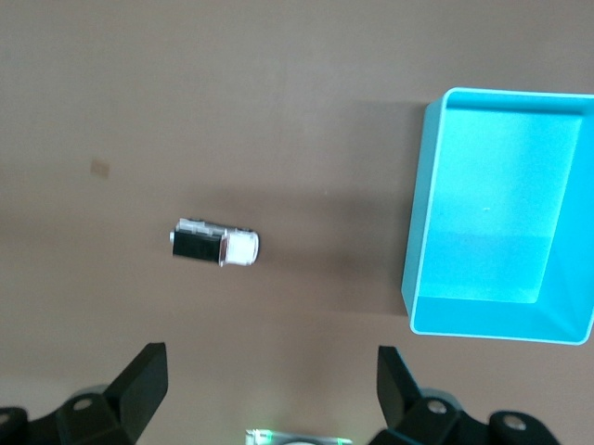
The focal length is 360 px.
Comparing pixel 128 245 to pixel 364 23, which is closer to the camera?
pixel 364 23

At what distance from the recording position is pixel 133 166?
21.77 inches

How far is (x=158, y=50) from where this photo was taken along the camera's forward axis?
0.509m

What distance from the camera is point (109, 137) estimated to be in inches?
21.38

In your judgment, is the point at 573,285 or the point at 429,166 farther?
the point at 573,285

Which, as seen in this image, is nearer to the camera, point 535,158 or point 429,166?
point 429,166

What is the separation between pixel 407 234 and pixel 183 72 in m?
0.412

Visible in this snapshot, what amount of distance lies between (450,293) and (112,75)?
2.020 ft

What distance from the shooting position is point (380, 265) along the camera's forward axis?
0.574m

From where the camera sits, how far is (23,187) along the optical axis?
0.569 meters

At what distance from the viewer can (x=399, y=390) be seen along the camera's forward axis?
0.377ft

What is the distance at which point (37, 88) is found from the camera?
529 millimetres

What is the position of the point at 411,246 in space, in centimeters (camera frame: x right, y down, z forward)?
(16.5, 3.3, 52.9)

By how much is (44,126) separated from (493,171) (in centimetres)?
68.0

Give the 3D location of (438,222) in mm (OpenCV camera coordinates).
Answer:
(214, -3, 551)

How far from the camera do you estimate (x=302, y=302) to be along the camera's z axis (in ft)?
1.960

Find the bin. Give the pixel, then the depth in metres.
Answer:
(419, 233), 0.487 metres

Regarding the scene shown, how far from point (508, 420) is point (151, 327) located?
62.5 centimetres
